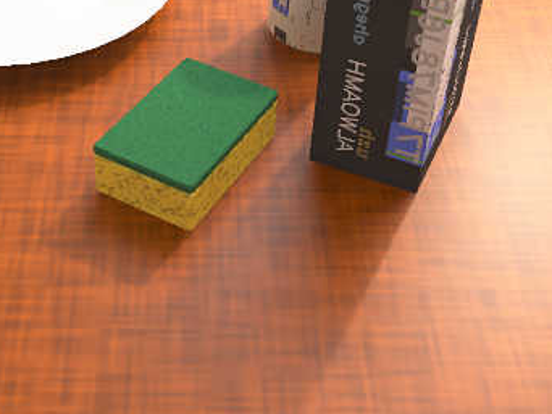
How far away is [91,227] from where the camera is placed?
567 millimetres

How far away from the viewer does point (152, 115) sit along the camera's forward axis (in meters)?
0.58

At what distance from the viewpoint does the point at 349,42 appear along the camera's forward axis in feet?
1.81

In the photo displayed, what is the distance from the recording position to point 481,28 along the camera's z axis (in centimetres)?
72.7

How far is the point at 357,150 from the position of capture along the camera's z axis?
23.54 inches

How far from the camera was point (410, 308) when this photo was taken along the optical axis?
1.776 ft

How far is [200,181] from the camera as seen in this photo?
1.813ft

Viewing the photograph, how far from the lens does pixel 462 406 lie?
501 millimetres
